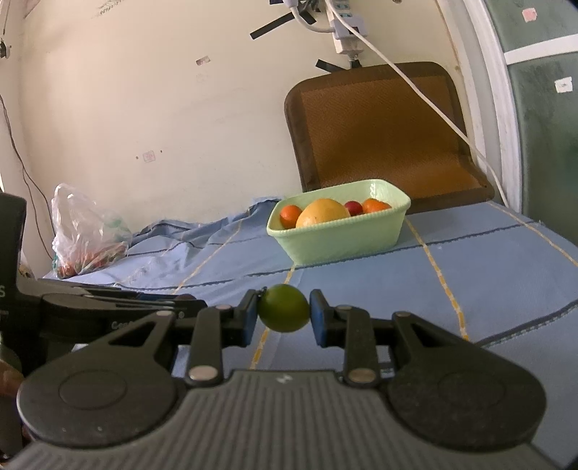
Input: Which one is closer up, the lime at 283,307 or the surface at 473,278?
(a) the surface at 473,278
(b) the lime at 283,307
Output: (b)
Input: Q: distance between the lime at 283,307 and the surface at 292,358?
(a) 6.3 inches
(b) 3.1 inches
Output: (b)
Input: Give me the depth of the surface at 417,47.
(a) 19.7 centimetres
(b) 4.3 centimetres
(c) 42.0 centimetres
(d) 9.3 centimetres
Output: (c)
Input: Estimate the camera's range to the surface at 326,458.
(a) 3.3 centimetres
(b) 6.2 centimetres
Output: (a)
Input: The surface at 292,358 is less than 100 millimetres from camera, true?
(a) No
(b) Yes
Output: (a)
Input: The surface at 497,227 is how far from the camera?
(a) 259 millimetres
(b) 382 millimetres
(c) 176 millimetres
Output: (a)
